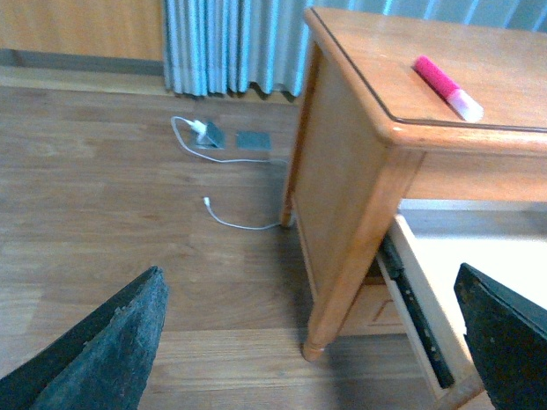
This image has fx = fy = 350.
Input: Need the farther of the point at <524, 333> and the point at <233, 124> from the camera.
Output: point at <233, 124>
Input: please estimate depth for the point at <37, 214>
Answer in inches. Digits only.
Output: 33.8
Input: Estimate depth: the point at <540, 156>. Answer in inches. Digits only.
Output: 13.3
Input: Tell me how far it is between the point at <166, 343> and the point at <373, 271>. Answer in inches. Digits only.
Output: 16.6
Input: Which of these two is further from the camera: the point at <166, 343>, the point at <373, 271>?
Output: point at <166, 343>
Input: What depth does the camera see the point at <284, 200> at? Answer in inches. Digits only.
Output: 33.9
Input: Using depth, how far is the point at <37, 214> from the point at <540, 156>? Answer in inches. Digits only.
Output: 39.1
